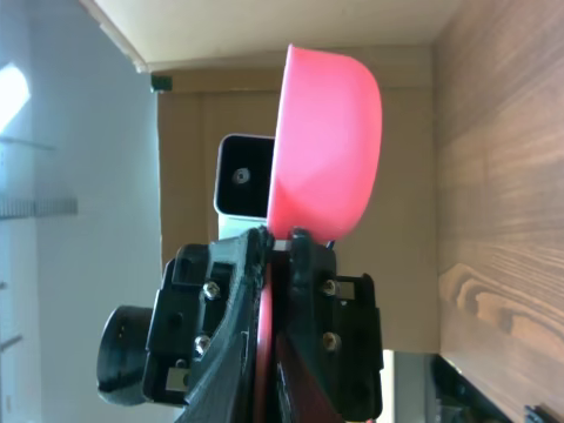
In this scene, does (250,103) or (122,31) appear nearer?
(122,31)

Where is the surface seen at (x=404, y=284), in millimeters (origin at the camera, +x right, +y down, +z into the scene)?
(310, 186, 982)

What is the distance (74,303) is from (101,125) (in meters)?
1.126

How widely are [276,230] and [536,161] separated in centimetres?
59.2

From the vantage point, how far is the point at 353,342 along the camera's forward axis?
0.172 metres

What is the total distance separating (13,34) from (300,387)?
2.747 m

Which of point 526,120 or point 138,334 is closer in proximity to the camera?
point 138,334

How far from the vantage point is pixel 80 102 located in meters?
2.282

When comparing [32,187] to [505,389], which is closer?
[505,389]

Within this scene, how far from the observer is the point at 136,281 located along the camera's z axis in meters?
2.300

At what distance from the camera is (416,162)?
0.981 metres

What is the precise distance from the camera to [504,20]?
64.7 centimetres

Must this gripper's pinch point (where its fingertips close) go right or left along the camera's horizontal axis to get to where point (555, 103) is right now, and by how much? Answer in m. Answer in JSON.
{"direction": "right", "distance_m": 0.374}

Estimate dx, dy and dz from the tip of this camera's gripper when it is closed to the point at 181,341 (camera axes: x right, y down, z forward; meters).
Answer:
(-0.040, 0.024, 0.075)

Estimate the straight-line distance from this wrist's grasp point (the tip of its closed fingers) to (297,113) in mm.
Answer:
69

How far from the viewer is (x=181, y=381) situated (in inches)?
6.38

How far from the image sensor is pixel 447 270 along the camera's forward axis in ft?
3.060

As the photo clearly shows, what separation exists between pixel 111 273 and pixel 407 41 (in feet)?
6.825

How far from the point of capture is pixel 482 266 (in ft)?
2.453

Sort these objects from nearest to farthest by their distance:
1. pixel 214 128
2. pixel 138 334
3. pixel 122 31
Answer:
1. pixel 138 334
2. pixel 122 31
3. pixel 214 128

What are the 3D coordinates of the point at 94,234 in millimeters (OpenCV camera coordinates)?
(-1164, 143, 2301)

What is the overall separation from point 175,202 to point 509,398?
82.1 centimetres

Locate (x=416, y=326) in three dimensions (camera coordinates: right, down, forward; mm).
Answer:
(341, 291, 984)

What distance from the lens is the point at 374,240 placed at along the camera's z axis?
3.231 feet

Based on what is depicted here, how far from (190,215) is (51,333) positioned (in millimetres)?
1943

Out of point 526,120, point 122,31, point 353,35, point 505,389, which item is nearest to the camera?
point 526,120

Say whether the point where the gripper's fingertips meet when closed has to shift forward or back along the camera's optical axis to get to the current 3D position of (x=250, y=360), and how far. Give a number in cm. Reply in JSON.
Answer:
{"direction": "back", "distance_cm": 1.7}
